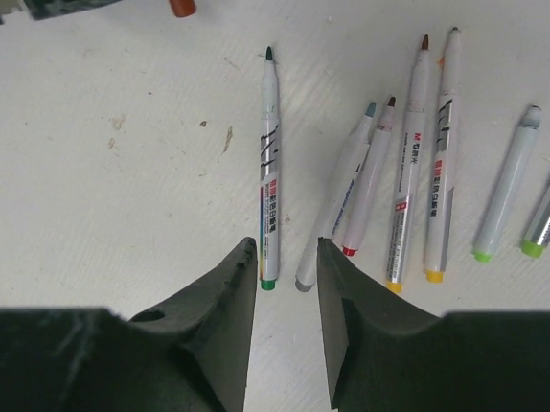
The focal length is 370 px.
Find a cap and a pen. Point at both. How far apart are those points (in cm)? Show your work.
Cap: pixel (533, 250), depth: about 19.0 cm
Pen: pixel (444, 176), depth: about 18.8 cm
Difference across the image: about 6.0 cm
Depth difference = 19.0 - 18.8 = 0.2 cm
Total distance = sqrt(difference across the image^2 + depth difference^2) = sqrt(6.0^2 + 0.2^2) = 6.0 cm
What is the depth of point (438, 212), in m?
0.19
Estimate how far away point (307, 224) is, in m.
0.22
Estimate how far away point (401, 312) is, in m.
0.08
